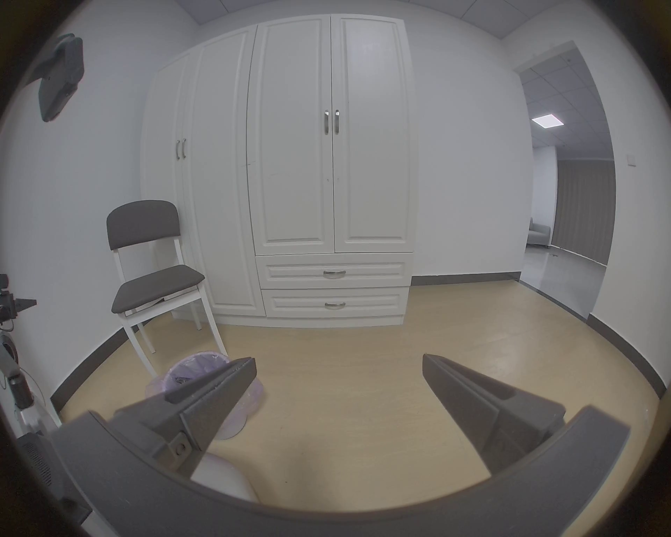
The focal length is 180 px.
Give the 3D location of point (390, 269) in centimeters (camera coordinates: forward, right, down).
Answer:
(88.9, 27.6, 0.2)

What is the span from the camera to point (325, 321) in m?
1.003

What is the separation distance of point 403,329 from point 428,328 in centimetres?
15.4

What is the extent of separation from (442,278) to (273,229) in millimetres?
1488

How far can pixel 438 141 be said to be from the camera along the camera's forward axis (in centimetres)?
111.4

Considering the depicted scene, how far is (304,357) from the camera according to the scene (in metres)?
0.811

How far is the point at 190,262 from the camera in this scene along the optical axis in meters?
0.878

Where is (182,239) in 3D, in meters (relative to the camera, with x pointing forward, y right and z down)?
(0.829, -0.869, -0.168)

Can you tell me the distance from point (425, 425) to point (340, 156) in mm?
1098

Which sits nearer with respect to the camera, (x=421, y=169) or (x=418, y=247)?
(x=421, y=169)

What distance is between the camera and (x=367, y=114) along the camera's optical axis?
0.651 m

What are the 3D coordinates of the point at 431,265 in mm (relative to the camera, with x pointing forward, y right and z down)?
(1475, 842, -27)

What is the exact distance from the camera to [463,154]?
1133mm

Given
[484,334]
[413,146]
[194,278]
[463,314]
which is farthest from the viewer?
[463,314]

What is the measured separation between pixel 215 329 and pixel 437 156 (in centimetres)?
181.9

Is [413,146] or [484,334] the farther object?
[484,334]

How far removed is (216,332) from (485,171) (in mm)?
2226

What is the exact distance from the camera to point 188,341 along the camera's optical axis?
83.8 centimetres

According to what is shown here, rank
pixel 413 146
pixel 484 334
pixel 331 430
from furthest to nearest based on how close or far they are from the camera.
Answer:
pixel 484 334 → pixel 413 146 → pixel 331 430

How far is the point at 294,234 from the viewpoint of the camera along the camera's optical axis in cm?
83.8

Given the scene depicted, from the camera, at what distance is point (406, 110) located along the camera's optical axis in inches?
24.99

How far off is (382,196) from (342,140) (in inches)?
12.15
